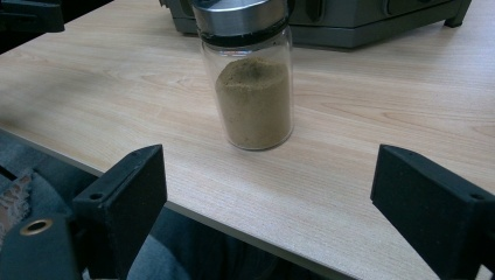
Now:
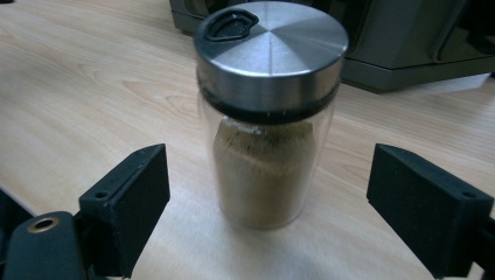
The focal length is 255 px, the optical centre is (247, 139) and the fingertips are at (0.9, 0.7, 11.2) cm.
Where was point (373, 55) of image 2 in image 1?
[335, 19]
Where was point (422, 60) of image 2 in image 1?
[376, 16]
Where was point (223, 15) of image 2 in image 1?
out of view
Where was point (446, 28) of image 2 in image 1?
out of view
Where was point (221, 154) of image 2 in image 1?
[220, 88]
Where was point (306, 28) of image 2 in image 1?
out of view
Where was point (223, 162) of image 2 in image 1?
[222, 92]
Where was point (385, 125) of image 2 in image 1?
[355, 72]
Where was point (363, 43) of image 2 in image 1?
[326, 12]
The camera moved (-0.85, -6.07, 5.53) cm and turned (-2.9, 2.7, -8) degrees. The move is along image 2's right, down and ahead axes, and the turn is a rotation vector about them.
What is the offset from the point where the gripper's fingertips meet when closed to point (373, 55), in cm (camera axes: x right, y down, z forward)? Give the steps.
Same point in image 1: (335, 19)
Lens distortion: small
Corrected for the turn = (335, 19) rotated by (2.9, -2.7, 8) degrees = (340, 18)
Shift in y = 18 - 55 = -37 px
Pixels from centre = 18 - 139 = -121 px
Depth = (focal length · move down - pixels from centre · move ahead) / shift = (255 · (-6.07) - (-121) · 5.53) / (-37) = (-1547.85 - (-669.13)) / (-37) = -878.72 / (-37) = 23.7 cm
Right of the camera ≈ 11.8 cm
Down from the camera ≈ -8.0 cm
From the fingertips = (right, down, depth) - fingertips = (11.8, -8.0, 23.7) - (0.9, 0.7, 11.2) = (10.9, -8.7, 12.5) cm
Between the fingers? no
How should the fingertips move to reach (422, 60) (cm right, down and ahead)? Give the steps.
Same point in image 1: (376, 16)
Lens distortion: small
Corrected for the turn = (376, 16) rotated by (2.9, -2.7, 8) degrees = (381, 21)
Shift in x = 381 - 422 = -41 px
Pixels from centre = 381 - 247 = 134 px
Depth = (focal length · move right - pixels from centre · move ahead) / shift = (255 · (-0.85) - 134 · 5.53) / (-41) = (-216.75 - 741.02) / (-41) = -957.77 / (-41) = 23.4 cm
Right of the camera ≈ 16.3 cm
Down from the camera ≈ -7.4 cm
From the fingertips = (right, down, depth) - fingertips = (16.3, -7.4, 23.4) - (0.9, 0.7, 11.2) = (15.4, -8.1, 12.2) cm
Between the fingers? no
